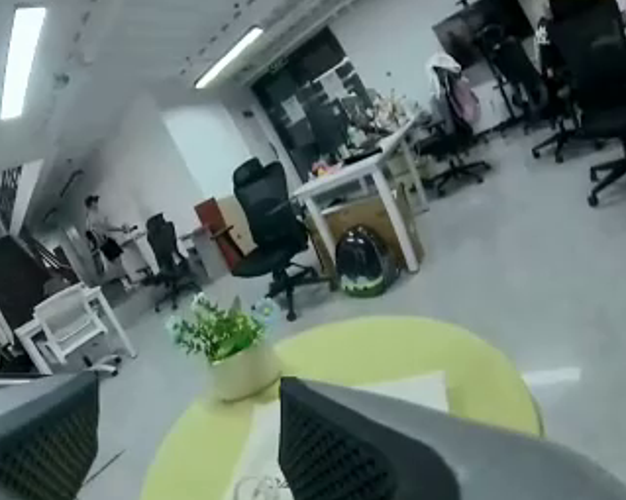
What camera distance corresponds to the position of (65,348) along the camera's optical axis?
5.509 feet

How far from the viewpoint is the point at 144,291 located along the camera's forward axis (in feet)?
12.491

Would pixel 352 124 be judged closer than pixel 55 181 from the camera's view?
Yes

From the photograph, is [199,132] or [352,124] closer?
[352,124]

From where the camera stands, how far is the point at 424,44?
4.061 metres

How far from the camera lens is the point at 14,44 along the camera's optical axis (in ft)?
2.991

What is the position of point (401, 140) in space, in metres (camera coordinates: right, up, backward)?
(0.802, 0.922, -2.637)

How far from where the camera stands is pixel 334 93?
4.796 m

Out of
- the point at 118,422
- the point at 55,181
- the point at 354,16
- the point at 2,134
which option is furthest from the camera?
the point at 354,16

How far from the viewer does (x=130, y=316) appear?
3.439 meters

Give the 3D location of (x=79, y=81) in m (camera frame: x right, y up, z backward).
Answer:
(-2.123, 1.706, -1.992)

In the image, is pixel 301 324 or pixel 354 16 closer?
pixel 301 324

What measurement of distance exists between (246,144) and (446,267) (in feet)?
12.845

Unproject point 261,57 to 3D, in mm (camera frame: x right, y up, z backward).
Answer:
(-617, 3139, -4348)

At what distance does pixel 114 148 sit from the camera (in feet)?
12.228

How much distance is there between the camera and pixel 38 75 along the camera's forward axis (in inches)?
65.87

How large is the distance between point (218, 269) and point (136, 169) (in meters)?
2.032

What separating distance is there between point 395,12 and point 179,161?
3.903m

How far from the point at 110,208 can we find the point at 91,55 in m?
2.954

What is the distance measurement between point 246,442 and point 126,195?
4786 mm

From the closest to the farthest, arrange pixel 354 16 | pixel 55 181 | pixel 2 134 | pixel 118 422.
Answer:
pixel 118 422
pixel 2 134
pixel 55 181
pixel 354 16

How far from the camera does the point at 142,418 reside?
4.959 ft

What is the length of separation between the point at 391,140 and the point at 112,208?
426.4 cm
